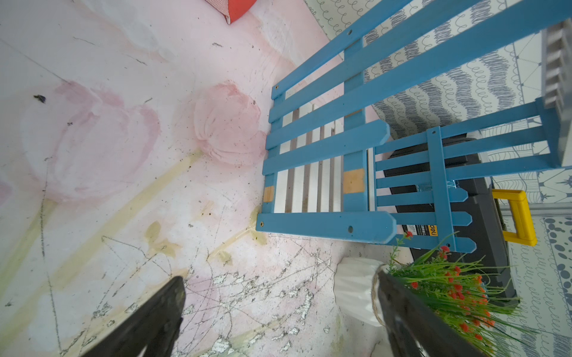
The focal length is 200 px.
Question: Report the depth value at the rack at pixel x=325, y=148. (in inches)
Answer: Around 7.9 inches.

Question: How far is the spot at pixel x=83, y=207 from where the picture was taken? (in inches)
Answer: Its depth is about 6.5 inches.

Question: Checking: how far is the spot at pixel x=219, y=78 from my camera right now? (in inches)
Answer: About 10.3 inches from the camera.

